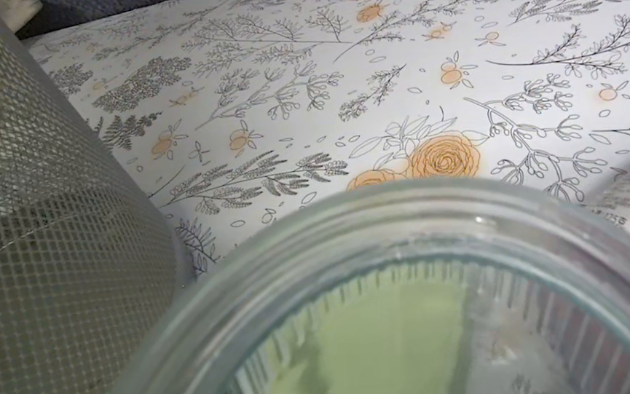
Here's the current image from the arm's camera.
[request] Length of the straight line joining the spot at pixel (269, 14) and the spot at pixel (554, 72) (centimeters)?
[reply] 25.3 cm
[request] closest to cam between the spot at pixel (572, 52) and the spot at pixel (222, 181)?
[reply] the spot at pixel (572, 52)
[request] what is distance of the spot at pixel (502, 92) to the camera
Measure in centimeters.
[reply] 26.7 cm
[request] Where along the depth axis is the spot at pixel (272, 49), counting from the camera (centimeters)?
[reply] 38.5 cm
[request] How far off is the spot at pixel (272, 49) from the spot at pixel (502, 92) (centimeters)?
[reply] 19.0 cm
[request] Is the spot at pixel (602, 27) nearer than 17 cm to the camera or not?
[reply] no
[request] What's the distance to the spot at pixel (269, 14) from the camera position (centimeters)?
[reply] 42.2 cm
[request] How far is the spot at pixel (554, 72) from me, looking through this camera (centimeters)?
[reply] 25.8 cm
